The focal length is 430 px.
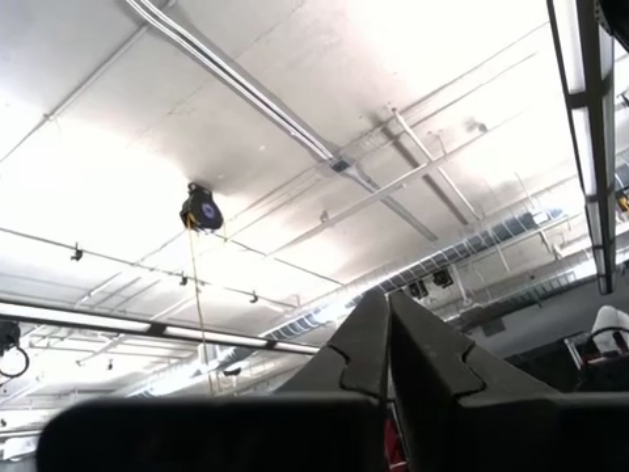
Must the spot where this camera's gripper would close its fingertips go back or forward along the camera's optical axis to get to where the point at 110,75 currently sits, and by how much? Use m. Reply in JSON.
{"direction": "forward", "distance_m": 1.976}

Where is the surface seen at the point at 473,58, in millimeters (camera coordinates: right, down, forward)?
(915, -1020, 2364)

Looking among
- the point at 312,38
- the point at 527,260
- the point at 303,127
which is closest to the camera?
the point at 312,38

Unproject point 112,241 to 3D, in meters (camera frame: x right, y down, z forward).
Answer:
(-1.428, 0.043, 3.141)

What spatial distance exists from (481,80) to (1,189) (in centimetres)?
287.4

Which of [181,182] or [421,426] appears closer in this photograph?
[421,426]

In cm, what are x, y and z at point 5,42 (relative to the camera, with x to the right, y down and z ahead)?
(-126.8, -79.8, 186.9)

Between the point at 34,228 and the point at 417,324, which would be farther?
the point at 34,228

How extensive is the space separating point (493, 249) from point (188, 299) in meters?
3.04

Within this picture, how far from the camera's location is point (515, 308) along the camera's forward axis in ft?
15.55

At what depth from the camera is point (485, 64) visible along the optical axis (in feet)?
8.02

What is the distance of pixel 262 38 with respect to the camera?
6.739 feet

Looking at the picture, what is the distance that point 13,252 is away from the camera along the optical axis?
3004mm

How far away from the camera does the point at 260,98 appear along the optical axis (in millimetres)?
2320

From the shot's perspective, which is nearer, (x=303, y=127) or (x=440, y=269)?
(x=303, y=127)

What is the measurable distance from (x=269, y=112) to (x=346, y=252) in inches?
71.47

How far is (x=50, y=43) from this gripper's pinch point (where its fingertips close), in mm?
2282

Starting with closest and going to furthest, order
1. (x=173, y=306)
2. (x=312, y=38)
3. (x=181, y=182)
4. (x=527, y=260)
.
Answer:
(x=312, y=38) < (x=181, y=182) < (x=173, y=306) < (x=527, y=260)

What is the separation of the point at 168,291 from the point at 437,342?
13.290ft

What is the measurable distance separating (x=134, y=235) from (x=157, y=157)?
0.80 meters

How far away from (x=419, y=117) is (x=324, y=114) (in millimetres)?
642

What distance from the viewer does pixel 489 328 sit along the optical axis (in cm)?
481.7

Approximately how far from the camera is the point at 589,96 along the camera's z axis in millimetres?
1963

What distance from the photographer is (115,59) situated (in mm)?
2023

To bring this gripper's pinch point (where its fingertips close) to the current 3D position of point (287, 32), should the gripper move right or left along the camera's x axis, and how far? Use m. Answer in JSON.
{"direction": "left", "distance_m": 0.144}

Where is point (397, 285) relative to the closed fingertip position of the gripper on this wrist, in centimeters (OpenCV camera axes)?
(86.4, 49.9, 431.4)

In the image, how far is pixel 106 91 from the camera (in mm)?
2154
